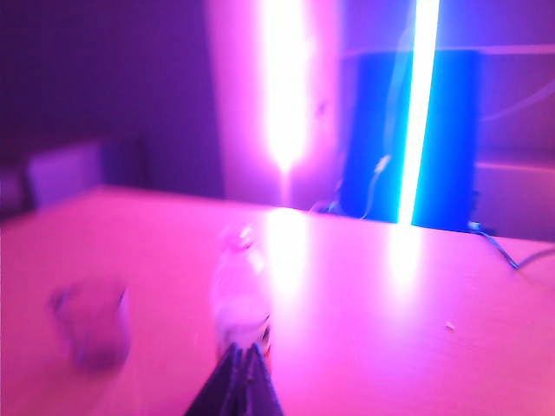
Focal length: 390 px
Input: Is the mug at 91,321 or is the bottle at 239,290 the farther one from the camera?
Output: mug
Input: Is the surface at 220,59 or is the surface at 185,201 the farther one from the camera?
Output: surface at 220,59
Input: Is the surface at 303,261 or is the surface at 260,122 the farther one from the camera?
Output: surface at 260,122
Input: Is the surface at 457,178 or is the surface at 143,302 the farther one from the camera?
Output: surface at 457,178
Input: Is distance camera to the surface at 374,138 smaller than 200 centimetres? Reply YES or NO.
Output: YES
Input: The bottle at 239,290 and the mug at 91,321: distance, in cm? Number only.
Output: 20.3
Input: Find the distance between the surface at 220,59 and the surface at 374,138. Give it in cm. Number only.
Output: 78.1
